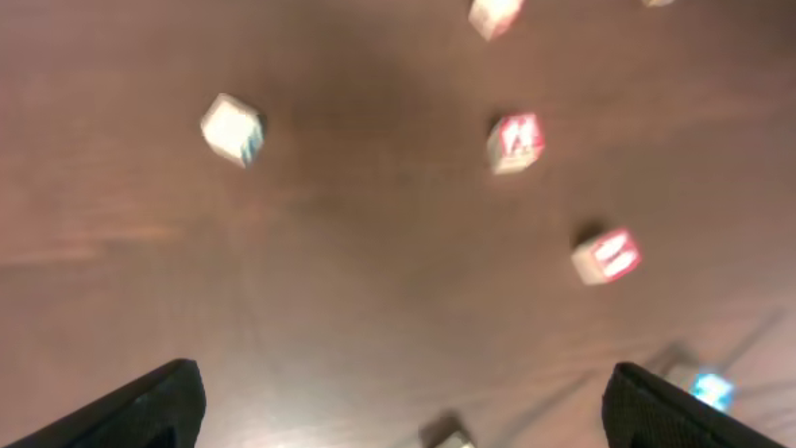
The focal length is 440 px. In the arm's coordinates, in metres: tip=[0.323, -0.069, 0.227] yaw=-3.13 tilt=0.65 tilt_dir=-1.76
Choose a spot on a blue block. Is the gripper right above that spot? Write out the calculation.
Blue block: at (710, 387)
Going straight down, the gripper lands at: (349, 329)
Offset right in the picture ≈ 0.273 m
Offset up in the picture ≈ -0.043 m
Picture right, in the arm's axes = (cos(yaw), sin(yaw)) = (cos(-3.13), sin(-3.13)) = (-1.000, -0.012)
Picture up, in the arm's axes = (-sin(yaw), cos(yaw)) = (0.012, -1.000)
Move = offset right × picture right + offset up × picture up = 0.273 × (-1.000, -0.012) + (-0.043) × (0.012, -1.000) = (-0.274, 0.040) m
New position = tip + move = (0.323, -0.069) + (-0.274, 0.040) = (0.049, -0.029) m
Distance to move = √((-0.274)² + 0.040²) = 0.277 m
Lined up (within 0.02 m)? 0.277 ≥ 0.02, so no
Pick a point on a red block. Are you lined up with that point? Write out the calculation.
Red block: at (606, 255)
Going straight down, the gripper lands at: (349, 329)
Offset right in the picture ≈ 0.192 m
Offset up in the picture ≈ 0.056 m
Picture right, in the arm's axes = (cos(yaw), sin(yaw)) = (cos(-3.13), sin(-3.13)) = (-1.000, -0.012)
Picture up, in the arm's axes = (-sin(yaw), cos(yaw)) = (0.012, -1.000)
Move = offset right × picture right + offset up × picture up = 0.192 × (-1.000, -0.012) + 0.056 × (0.012, -1.000) = (-0.191, -0.058) m
New position = tip + move = (0.323, -0.069) + (-0.191, -0.058) = (0.132, -0.127) m
Distance to move = √((-0.191)² + (-0.058)²) = 0.200 m
Lined up (within 0.02 m)? 0.200 ≥ 0.02, so no
